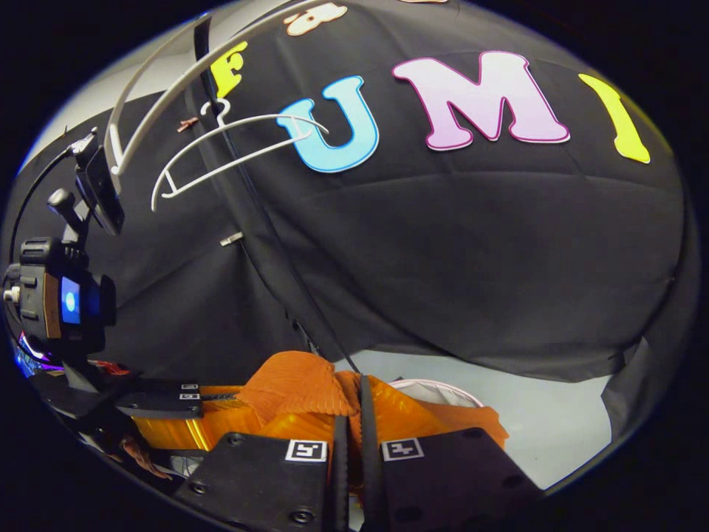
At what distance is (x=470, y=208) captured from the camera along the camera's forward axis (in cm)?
49.8

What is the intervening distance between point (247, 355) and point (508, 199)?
1266mm

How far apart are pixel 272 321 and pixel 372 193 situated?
854 millimetres

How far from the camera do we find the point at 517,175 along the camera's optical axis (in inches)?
15.25

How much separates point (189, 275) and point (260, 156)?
1.969 feet

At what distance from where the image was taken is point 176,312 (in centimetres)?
75.5

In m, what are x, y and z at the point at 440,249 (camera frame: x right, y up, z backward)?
(0.233, 0.052, -0.607)

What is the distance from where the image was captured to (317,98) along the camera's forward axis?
489 mm

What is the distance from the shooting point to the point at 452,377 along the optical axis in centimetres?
78.1

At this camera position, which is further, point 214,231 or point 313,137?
point 214,231

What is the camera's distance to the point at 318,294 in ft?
3.402

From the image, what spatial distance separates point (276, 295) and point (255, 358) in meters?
0.411

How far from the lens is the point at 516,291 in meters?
0.542

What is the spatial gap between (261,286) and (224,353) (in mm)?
426

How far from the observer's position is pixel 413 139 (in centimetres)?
46.8

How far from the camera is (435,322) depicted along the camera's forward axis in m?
0.777

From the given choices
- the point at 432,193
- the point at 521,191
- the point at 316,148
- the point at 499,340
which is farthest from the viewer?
the point at 499,340

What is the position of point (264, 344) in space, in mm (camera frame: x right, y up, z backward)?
(-464, -456, -1081)

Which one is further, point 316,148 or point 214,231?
point 214,231

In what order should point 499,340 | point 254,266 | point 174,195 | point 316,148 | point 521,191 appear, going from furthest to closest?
point 254,266, point 499,340, point 316,148, point 521,191, point 174,195

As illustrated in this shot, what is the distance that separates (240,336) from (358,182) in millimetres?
933

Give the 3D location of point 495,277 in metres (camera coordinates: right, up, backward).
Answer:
(0.387, -0.033, -0.559)

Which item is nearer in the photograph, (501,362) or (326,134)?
(326,134)
